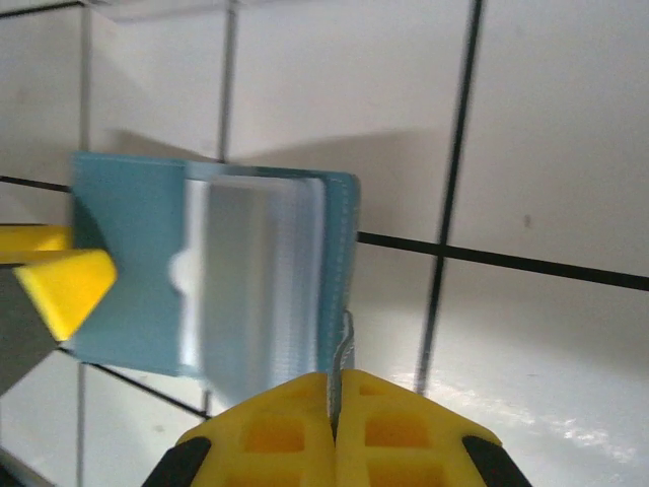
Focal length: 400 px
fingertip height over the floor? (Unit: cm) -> 5.9 cm
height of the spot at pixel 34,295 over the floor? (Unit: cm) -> 6.0 cm
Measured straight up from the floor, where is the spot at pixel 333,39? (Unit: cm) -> 0.0 cm
